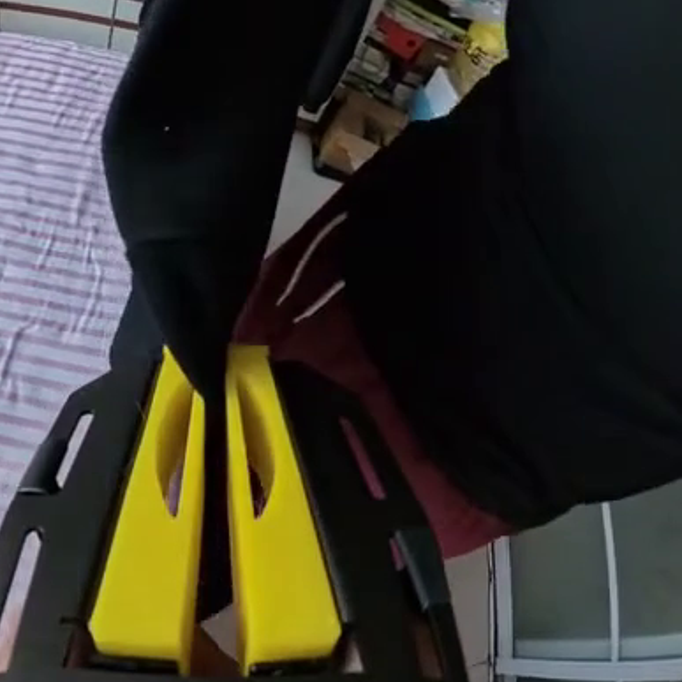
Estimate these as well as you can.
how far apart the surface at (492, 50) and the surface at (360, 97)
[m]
Approximately 0.794 m.
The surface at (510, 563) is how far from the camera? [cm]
166.4 cm, roughly.
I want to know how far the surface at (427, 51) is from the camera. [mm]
About 2373 mm.
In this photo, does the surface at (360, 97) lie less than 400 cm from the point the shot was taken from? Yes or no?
yes
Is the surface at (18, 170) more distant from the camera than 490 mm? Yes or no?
yes
